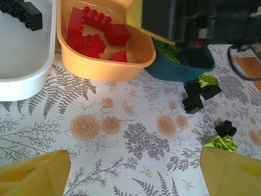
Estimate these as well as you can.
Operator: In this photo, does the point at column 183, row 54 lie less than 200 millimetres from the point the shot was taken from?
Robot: Nope
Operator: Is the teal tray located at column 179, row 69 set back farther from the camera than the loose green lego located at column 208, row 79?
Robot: Nope
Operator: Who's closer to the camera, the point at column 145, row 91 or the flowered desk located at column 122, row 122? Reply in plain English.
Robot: Comparing the point at column 145, row 91 with the flowered desk located at column 122, row 122, the nearer to the camera is the flowered desk located at column 122, row 122.
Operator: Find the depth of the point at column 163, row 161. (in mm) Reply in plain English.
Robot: From where the picture was taken, the point at column 163, row 161 is about 258 millimetres away.
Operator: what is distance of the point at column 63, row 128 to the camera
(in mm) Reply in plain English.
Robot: The z-distance from the camera to the point at column 63, row 128 is 221 millimetres.
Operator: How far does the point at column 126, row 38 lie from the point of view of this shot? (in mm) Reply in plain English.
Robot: The point at column 126, row 38 appears at a camera distance of 337 millimetres.
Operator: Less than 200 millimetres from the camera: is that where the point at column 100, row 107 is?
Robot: Nope
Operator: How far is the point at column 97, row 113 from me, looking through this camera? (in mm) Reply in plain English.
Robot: The picture puts the point at column 97, row 113 at a depth of 254 millimetres.
